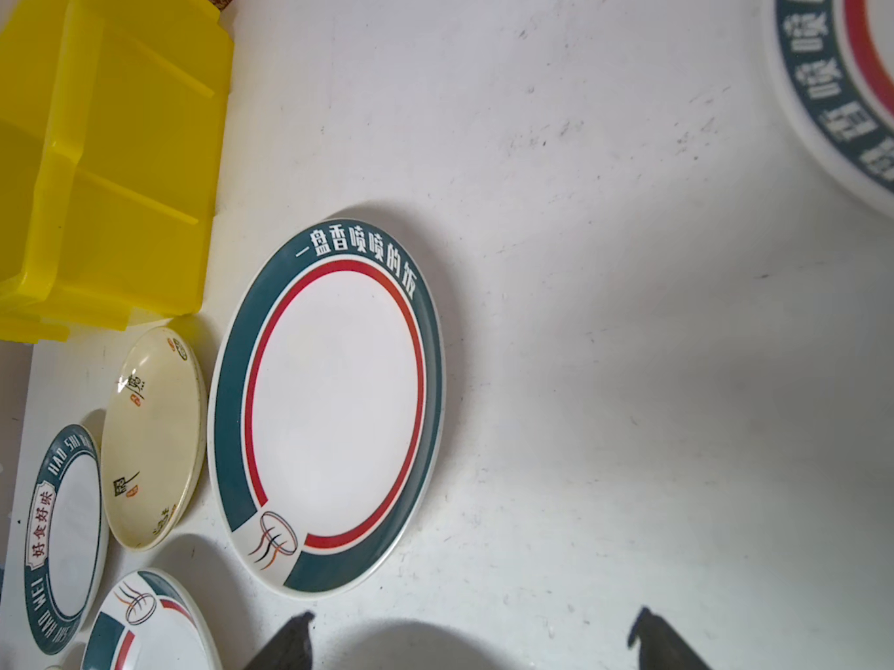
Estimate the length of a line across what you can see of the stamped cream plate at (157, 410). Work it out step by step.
True size ≈ 14.9 cm
Edges: (154, 328), (154, 545)
Apparent size = 545 - 328 = 217 px
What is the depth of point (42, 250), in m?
0.25
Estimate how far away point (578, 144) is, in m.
0.18
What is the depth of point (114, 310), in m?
0.33
